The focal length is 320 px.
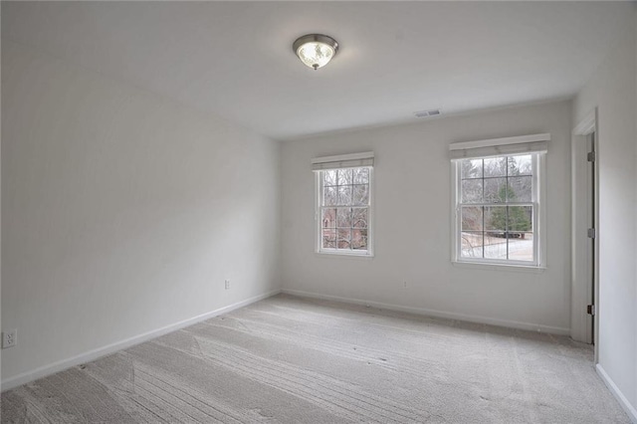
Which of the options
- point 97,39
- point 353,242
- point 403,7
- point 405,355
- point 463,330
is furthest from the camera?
point 353,242

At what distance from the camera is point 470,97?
3418 millimetres

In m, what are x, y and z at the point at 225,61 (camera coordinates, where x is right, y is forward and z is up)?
(-0.77, 2.67, 1.25)

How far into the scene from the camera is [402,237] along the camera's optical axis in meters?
4.37

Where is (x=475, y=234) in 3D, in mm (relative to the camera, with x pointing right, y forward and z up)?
(1944, 4012, -278)

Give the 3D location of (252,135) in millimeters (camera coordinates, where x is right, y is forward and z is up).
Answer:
(-970, 4742, 1116)

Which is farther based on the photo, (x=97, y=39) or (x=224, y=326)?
(x=224, y=326)

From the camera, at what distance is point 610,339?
2.44 metres

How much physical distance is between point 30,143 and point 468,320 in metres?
4.67

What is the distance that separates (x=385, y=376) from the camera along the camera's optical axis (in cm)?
259

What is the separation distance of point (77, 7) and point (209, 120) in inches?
79.6

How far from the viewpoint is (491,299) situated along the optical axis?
3.83 metres

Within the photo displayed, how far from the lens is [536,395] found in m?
2.31

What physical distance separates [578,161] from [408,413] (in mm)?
2992

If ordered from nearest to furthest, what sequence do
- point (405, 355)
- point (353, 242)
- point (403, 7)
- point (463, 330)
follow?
point (403, 7)
point (405, 355)
point (463, 330)
point (353, 242)

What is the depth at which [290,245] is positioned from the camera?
209 inches

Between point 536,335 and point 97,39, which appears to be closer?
point 97,39

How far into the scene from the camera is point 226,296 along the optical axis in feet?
14.1

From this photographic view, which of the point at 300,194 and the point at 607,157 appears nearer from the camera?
the point at 607,157

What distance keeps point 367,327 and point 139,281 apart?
249 cm

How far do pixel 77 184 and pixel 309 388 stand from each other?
2544 millimetres

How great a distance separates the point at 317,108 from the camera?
12.6ft

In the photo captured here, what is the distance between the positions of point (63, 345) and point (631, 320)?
4.20 meters
